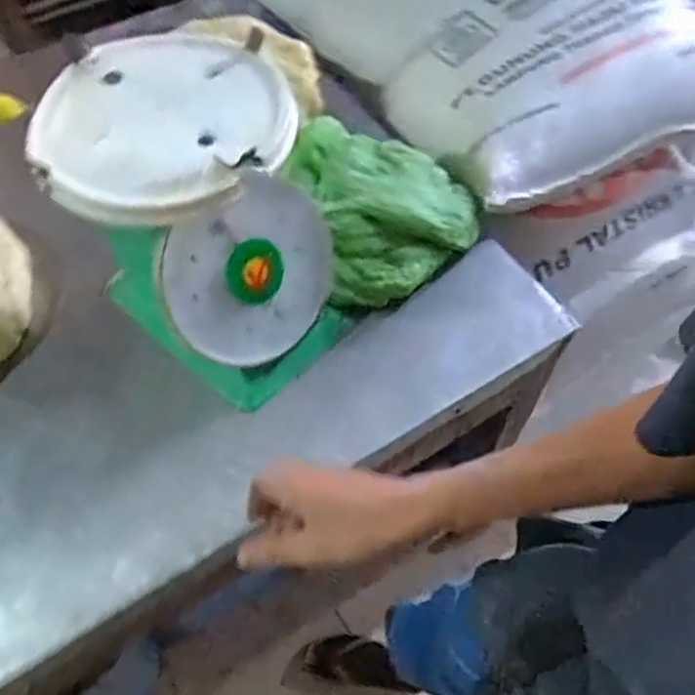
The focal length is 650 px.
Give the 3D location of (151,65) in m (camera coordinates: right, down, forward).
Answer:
(-0.180, -0.259, 0.594)

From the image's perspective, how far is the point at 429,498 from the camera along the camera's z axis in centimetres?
45.1

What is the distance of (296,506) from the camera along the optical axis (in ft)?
1.58

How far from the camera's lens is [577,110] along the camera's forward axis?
85.6 centimetres

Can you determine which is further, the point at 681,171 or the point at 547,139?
the point at 681,171

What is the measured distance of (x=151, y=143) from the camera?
0.54 meters

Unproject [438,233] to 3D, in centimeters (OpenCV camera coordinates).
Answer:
(10.8, -13.5, 76.7)

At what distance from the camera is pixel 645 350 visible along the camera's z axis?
4.547 feet

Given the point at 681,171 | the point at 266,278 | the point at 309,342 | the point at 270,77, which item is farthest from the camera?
the point at 681,171

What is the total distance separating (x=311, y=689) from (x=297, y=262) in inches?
35.89

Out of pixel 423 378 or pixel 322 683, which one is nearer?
pixel 423 378

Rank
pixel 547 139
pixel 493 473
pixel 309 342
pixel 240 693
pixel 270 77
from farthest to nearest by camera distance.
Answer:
pixel 240 693 > pixel 547 139 > pixel 309 342 > pixel 270 77 > pixel 493 473

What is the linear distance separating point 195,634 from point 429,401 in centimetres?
72.8

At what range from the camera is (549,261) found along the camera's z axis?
0.96 metres

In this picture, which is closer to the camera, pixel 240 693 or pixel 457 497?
pixel 457 497

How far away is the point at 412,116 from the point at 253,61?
16.01 inches

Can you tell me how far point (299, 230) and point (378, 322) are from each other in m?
0.15

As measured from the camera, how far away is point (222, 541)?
0.64 meters

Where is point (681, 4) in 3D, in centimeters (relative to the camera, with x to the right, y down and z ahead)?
(46.9, -48.1, 90.6)

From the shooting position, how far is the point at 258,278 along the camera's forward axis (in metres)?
0.66

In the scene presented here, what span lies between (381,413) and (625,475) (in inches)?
14.15

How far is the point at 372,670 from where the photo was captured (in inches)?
49.50

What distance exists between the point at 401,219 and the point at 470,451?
370 millimetres
